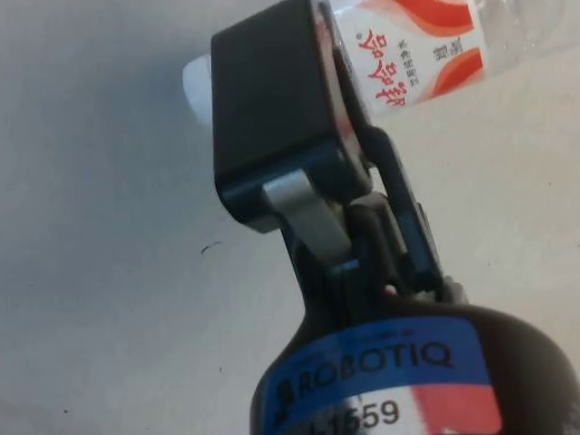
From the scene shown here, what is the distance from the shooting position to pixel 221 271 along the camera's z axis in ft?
1.386

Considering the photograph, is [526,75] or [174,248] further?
[174,248]

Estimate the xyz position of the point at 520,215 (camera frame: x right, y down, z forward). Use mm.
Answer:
(134, -1, 400)

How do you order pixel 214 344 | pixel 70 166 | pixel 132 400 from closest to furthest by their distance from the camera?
pixel 70 166
pixel 214 344
pixel 132 400

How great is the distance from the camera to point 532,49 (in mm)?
262

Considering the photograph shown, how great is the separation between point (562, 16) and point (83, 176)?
24.6 centimetres

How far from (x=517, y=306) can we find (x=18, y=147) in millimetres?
324

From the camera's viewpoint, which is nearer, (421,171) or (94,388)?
(421,171)

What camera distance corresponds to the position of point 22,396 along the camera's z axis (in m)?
0.506

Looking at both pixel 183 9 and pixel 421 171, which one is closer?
pixel 183 9

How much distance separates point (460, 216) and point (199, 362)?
213 mm

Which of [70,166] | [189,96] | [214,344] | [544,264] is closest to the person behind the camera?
[189,96]

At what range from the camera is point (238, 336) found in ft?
1.530

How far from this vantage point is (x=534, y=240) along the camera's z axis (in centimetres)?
41.5

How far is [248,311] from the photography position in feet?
1.475

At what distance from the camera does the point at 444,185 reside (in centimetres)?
38.2

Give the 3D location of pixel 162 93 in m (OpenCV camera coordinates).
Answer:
(-0.063, -0.061, 0.335)

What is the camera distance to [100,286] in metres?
0.428

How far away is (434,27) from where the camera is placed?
25.3cm

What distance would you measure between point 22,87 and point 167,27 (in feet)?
0.261

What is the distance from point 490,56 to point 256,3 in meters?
0.107

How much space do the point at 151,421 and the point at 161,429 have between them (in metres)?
0.015

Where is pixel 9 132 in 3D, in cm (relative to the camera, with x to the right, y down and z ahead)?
(-14.4, -4.4, 34.7)
